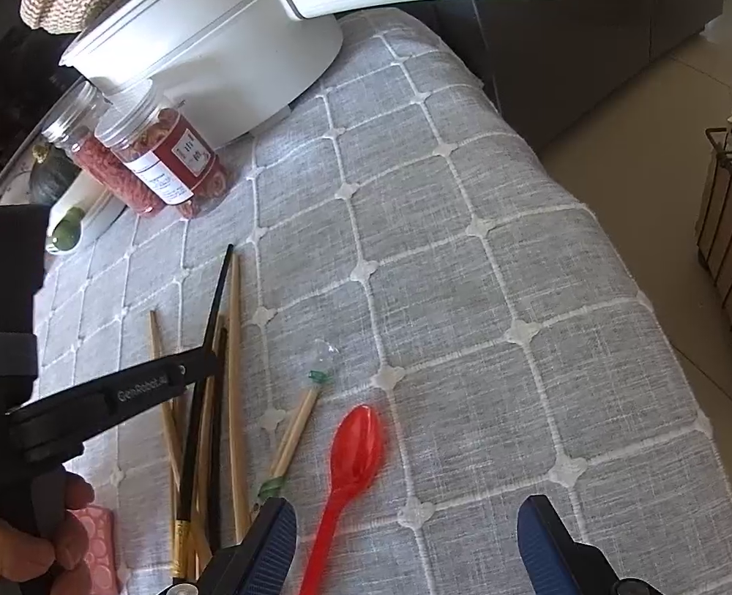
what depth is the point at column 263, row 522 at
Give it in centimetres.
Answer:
9.9 centimetres
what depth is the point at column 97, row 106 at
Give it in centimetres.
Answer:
30.4 centimetres
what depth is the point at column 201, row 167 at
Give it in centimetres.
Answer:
33.2 centimetres
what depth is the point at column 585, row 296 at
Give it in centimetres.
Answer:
20.2 centimetres
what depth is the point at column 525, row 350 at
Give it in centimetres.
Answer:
20.1 centimetres
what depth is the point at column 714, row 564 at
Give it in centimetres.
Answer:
11.8 centimetres
